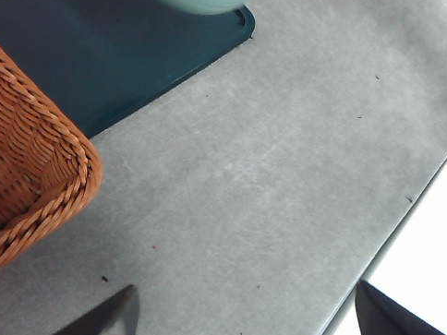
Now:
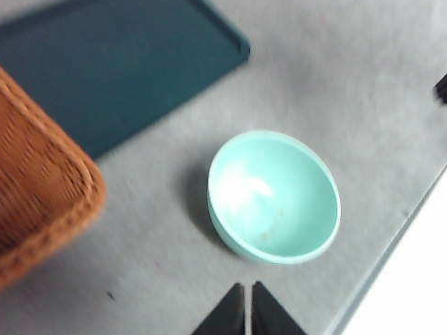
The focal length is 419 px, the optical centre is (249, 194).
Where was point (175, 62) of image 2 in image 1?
[175, 36]
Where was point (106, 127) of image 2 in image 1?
[102, 104]
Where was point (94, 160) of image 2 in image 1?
[90, 138]
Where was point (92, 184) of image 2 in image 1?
[88, 164]
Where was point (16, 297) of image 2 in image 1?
[7, 281]
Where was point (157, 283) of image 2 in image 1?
[154, 268]
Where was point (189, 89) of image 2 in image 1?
[190, 65]
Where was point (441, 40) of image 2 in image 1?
out of view
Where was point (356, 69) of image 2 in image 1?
[362, 48]
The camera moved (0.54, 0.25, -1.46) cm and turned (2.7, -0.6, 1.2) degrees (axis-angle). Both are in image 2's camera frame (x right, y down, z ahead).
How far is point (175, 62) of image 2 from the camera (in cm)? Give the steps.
Match in image 1: (175, 36)
Lens distortion: small
Without the rotation = (175, 36) rotated by (-2.7, 0.6, -1.2) degrees = (178, 60)
Parallax in x = 178 - 175 = 3 px, too small to triangulate
Depth ≈ 45.0 cm
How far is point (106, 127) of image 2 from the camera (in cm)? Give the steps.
Match in image 1: (102, 104)
Lens distortion: small
Without the rotation = (102, 104) rotated by (-2.7, 0.6, -1.2) degrees = (107, 128)
Parallax in x = 107 - 106 = 1 px, too small to triangulate
Depth ≈ 38.6 cm
